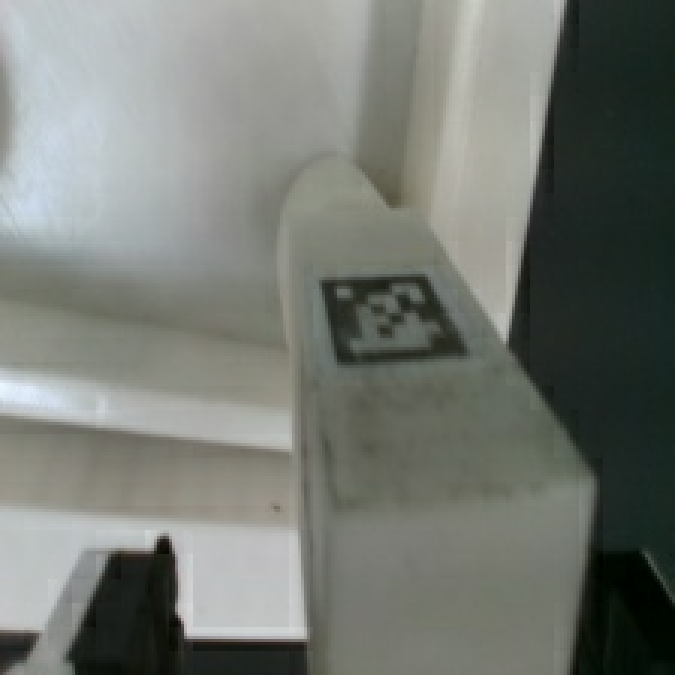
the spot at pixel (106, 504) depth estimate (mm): 122
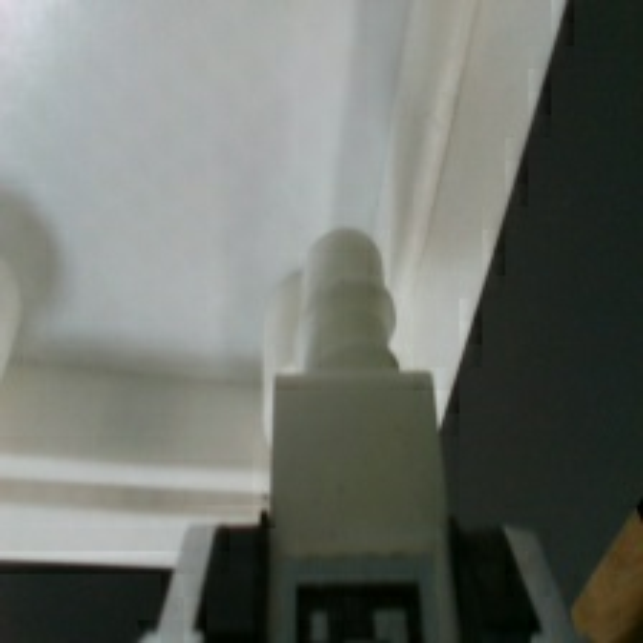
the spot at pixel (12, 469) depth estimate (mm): 152
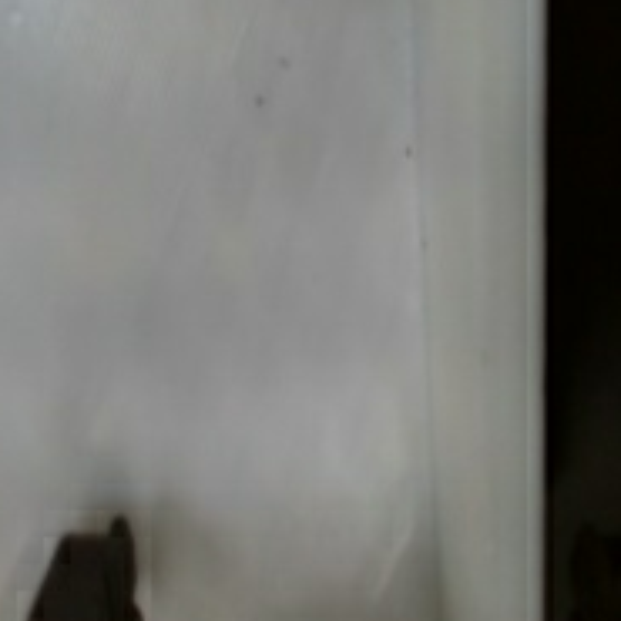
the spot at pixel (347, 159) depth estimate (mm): 85
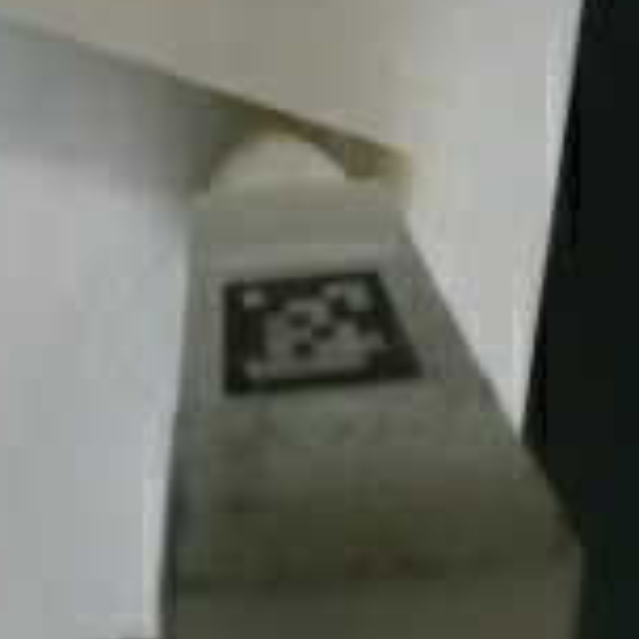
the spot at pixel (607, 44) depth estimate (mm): 149
